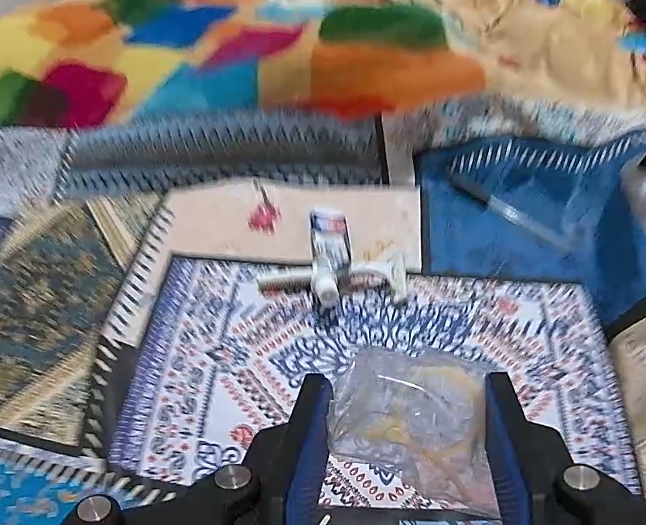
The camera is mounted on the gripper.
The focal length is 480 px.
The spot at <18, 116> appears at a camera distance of 52.5 cm.
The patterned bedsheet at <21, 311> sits 33.1 cm from the camera.
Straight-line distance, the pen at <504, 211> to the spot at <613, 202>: 10.5 cm.
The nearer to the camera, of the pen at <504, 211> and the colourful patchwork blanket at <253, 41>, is the pen.
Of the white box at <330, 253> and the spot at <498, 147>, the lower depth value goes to the white box at <330, 253>.
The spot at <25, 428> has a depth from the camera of 26.4 cm.
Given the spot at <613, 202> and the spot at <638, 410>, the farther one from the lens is the spot at <613, 202>.
